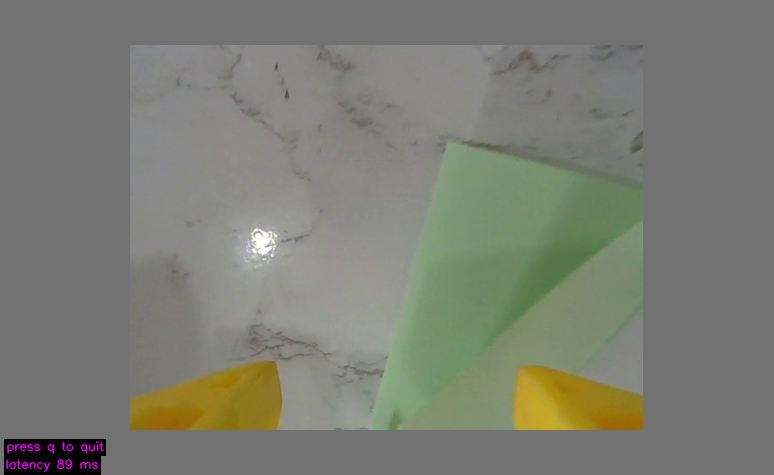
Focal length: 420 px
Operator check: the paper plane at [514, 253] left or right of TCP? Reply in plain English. Right for the paper plane at [514, 253].
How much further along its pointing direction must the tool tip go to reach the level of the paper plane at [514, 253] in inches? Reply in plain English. Roughly 2 inches.
